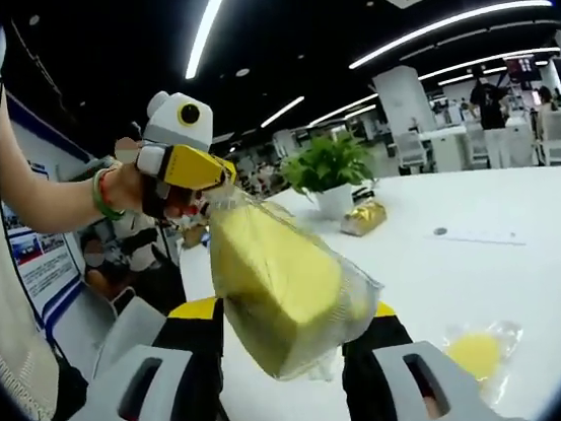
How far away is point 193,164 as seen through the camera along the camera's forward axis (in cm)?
12.4

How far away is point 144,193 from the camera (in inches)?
8.24

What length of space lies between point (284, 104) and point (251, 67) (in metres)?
1.97

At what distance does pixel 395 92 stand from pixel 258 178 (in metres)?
4.15

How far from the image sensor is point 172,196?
0.19 m

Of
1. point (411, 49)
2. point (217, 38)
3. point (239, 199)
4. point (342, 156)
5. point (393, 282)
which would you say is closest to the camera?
point (239, 199)

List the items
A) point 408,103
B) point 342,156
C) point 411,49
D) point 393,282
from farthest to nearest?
1. point 408,103
2. point 411,49
3. point 342,156
4. point 393,282

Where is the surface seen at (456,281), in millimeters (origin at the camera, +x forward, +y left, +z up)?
(281, -324, -134)

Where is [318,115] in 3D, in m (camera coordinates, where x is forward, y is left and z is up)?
(5.218, -0.993, 2.524)

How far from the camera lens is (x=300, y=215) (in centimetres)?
111.2

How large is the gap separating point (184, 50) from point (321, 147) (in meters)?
2.77

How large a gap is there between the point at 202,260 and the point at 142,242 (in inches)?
16.18

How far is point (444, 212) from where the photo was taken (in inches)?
20.68

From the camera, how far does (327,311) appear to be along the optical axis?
6.3 centimetres

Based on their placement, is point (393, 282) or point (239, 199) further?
point (393, 282)

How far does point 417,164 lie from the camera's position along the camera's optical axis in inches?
109.73

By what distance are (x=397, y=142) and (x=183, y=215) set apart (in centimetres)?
364.3

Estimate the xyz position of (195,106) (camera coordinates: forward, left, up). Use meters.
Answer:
(0.204, 0.095, 0.115)

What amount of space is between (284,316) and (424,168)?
356.1 centimetres

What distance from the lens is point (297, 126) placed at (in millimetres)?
5387

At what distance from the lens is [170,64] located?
7.381 ft

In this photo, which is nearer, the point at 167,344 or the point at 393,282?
the point at 167,344
